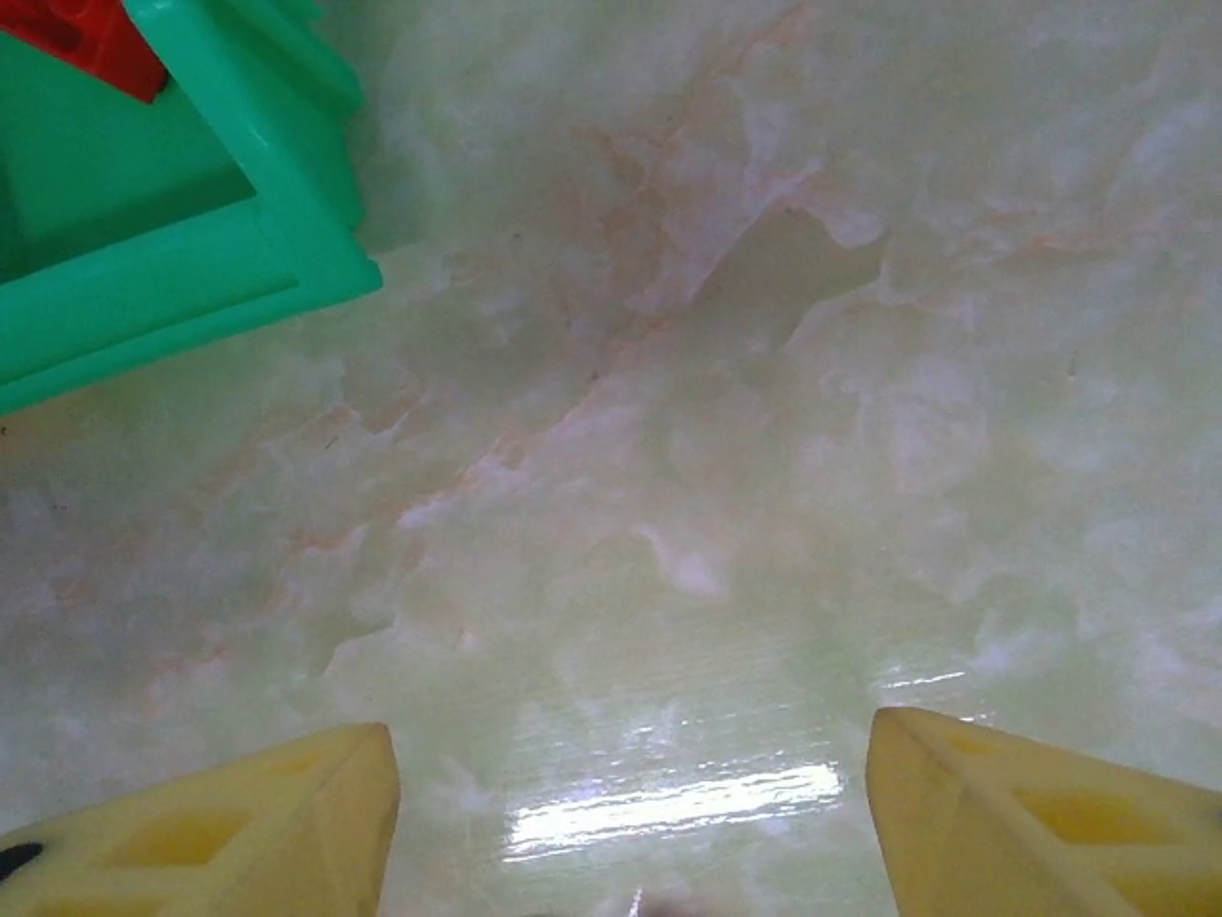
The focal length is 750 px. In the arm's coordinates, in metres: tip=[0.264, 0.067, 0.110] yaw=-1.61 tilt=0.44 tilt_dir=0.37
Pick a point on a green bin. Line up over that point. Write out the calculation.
Green bin: pixel (174, 258)
Spot straight below the gripper: (698, 588)
Error right in the image ≈ -0.109 m
Error up in the image ≈ 0.080 m
Image right, in the arm's axes = (cos(yaw), sin(yaw)) = (cos(-1.61), sin(-1.61)) = (-0.039, -0.999)
Image up, in the arm's axes = (-sin(yaw), cos(yaw)) = (0.999, -0.039)
Move = error right · image right + error up · image up = -0.109 · (-0.039, -0.999) + 0.080 · (0.999, -0.039) = (0.084, 0.106) m
New position = tip + move = (0.264, 0.067) + (0.084, 0.106) = (0.348, 0.173) m
Length of the move = √(0.084² + 0.106²) = 0.135 m
Lined up already (within 0.02 m)? 0.135 ≥ 0.02, so no
